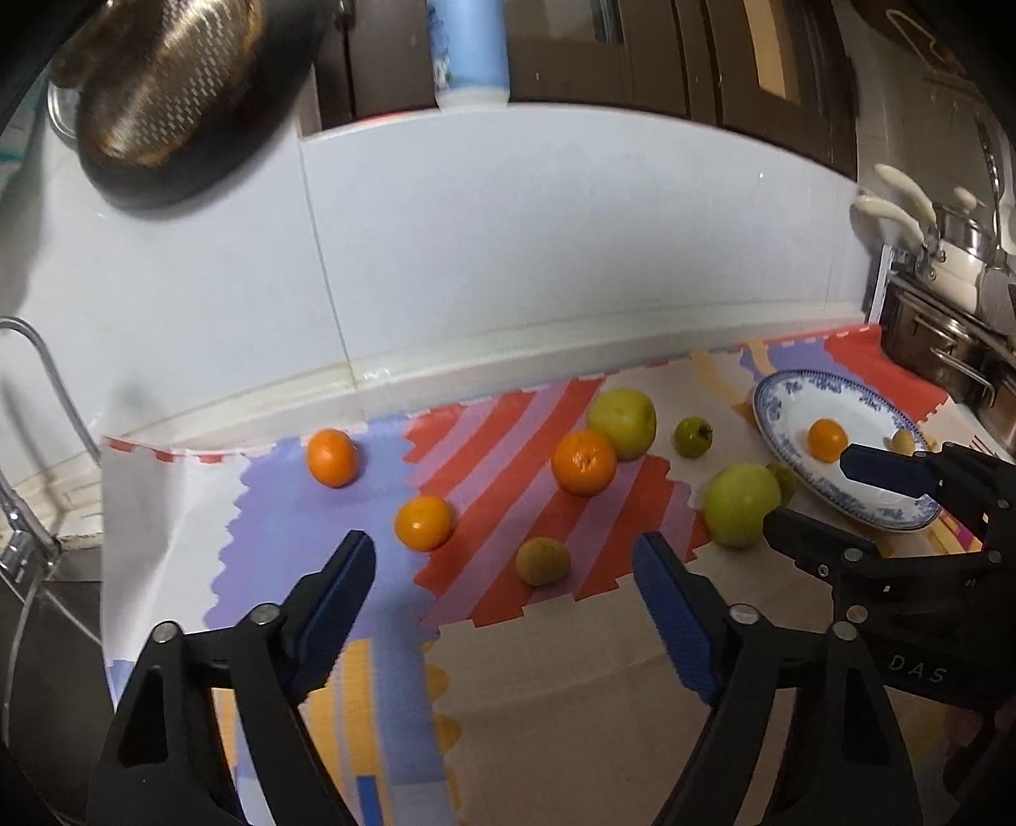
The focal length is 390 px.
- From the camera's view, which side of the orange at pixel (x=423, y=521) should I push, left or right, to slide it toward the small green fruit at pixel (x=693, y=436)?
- left
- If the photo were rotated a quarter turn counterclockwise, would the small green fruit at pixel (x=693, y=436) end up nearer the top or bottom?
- top
